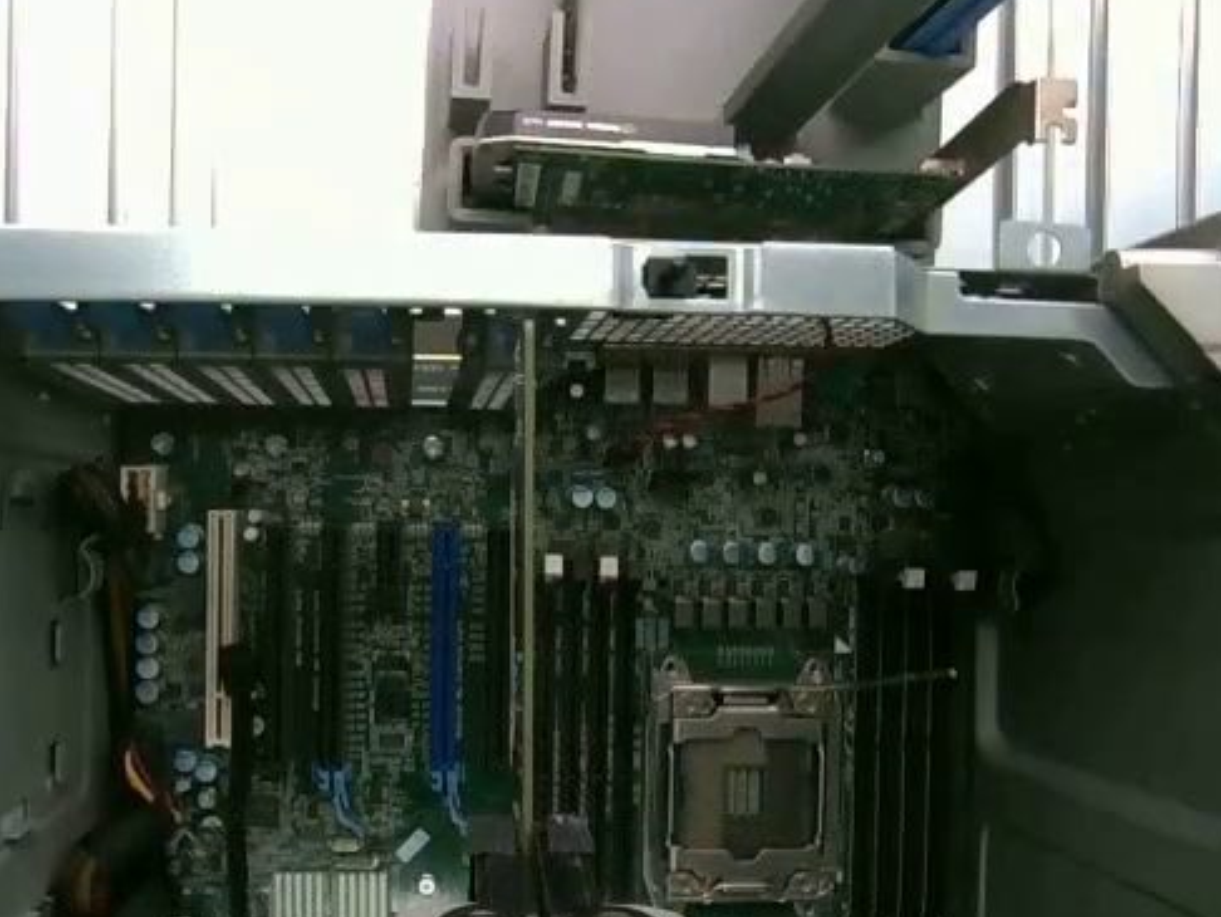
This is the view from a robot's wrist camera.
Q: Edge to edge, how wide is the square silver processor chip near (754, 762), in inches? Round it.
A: 3 in
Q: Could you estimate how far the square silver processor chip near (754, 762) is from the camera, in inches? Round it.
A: 15 in
